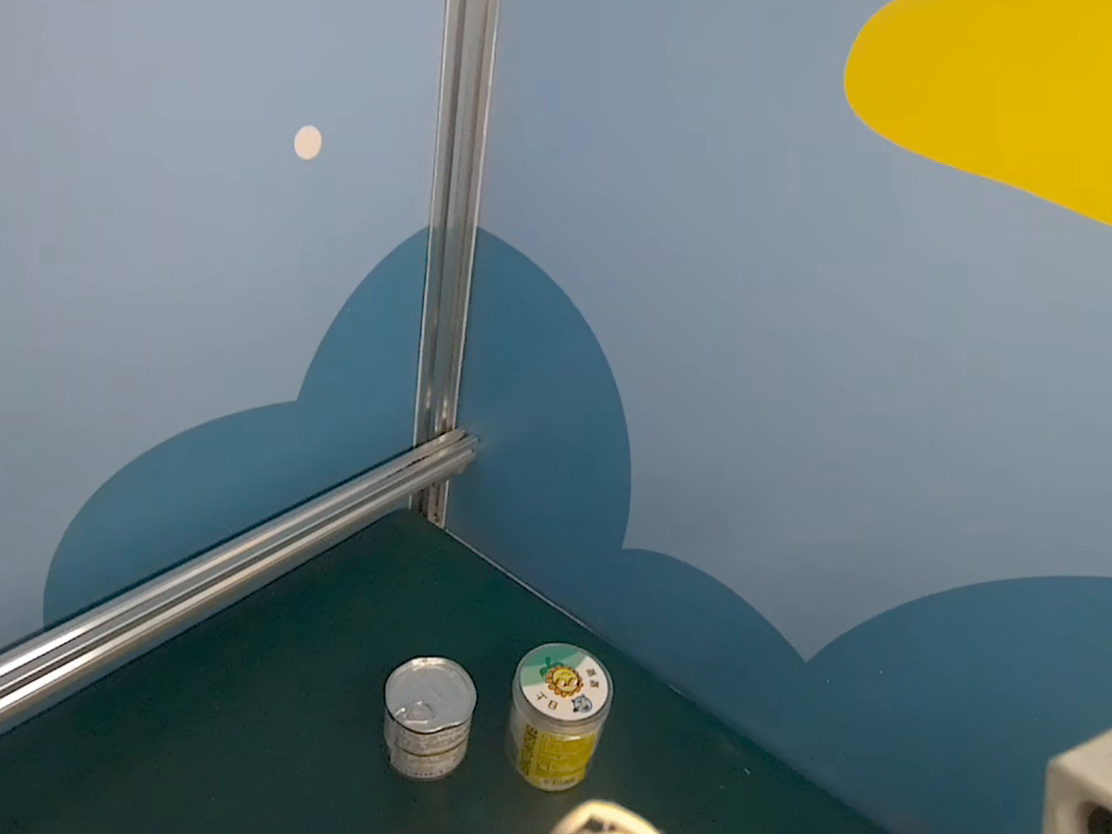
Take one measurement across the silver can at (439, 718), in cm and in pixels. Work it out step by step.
Physical size ≈ 6.7 cm
Edge pixels: (385, 715), (470, 721)
Apparent size = √((470 - 385)² + (721 - 715)²) = 85 px
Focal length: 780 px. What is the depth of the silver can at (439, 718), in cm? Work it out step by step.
Distance from the camera = focal length · physical size / apparent size = 780 · 6.7 / 85 = 61.5 cm
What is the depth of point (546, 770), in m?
0.645
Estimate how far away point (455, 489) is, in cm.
92.4
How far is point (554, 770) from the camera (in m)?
0.644
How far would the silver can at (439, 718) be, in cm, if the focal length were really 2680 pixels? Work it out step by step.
Distance from the camera = focal length · physical size / apparent size = 2680 · 6.7 / 85 = 211.2 cm
